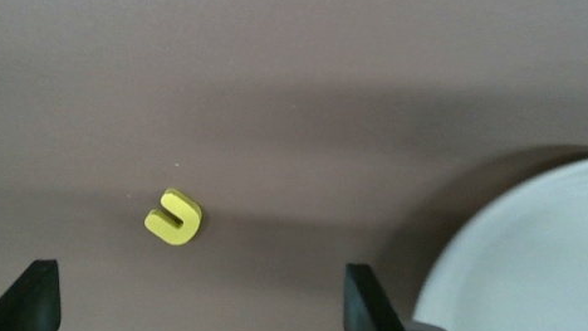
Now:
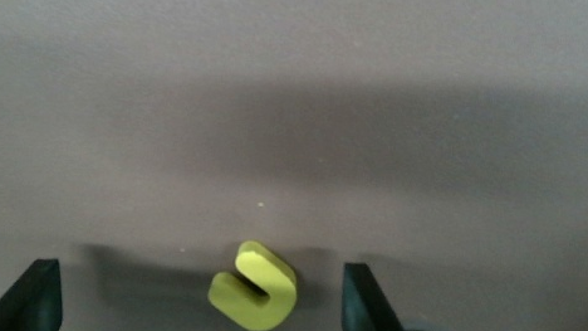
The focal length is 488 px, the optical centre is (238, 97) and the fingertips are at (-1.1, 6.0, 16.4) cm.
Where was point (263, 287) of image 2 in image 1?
[179, 217]
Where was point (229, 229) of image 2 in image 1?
[156, 181]
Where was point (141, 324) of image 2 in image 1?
[101, 244]
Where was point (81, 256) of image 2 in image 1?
[62, 203]
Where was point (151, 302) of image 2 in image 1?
[108, 229]
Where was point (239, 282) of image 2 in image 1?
[164, 214]
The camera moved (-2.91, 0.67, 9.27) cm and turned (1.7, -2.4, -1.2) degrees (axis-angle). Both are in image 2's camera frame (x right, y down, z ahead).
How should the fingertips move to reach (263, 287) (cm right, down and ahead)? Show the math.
Match in image 1: (179, 217)
Lens distortion: small
Corrected for the turn = (179, 217) rotated by (-1.7, 2.4, 1.2) degrees = (197, 231)
Shift in x = 197 - 263 = -66 px
Pixels from centre = 197 - 238 = -41 px
Depth = (focal length * move right - pixels from centre * move ahead) / shift = (488 * (-2.91) - (-41) * 9.27) / (-66) = (-1420.08 - (-380.07)) / (-66) = -1040.01 / (-66) = 15.8 cm
Right of the camera = (x - centre x) * depth / focal length = (263 - 238) * 15.8 / 488 = 0.8 cm
Down from the camera = (y - centre y) * depth / focal length = (287 - 97) * 15.8 / 488 = 6.2 cm
From the fingertips = (right, down, depth) - fingertips = (0.8, 6.2, 15.8) - (-1.1, 6.0, 16.4) = (1.9, 0.2, -0.6) cm
Between the fingers? yes
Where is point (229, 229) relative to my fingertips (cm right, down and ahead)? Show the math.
Match in image 1: (156, 181)
Lens distortion: small
Corrected for the turn = (156, 181) rotated by (-1.7, 2.4, 1.2) degrees = (175, 194)
Shift in x = 175 - 229 = -54 px
Pixels from centre = 175 - 238 = -63 px
Depth = (focal length * move right - pixels from centre * move ahead) / shift = (488 * (-2.91) - (-63) * 9.27) / (-54) = (-1420.08 - (-584.01)) / (-54) = -836.07 / (-54) = 15.5 cm
Right of the camera = (x - centre x) * depth / focal length = (229 - 238) * 15.5 / 488 = -0.3 cm
Down from the camera = (y - centre y) * depth / focal length = (229 - 97) * 15.5 / 488 = 4.2 cm
From the fingertips = (right, down, depth) - fingertips = (-0.3, 4.2, 15.5) - (-1.1, 6.0, 16.4) = (0.8, -1.8, -0.9) cm
Between the fingers? no
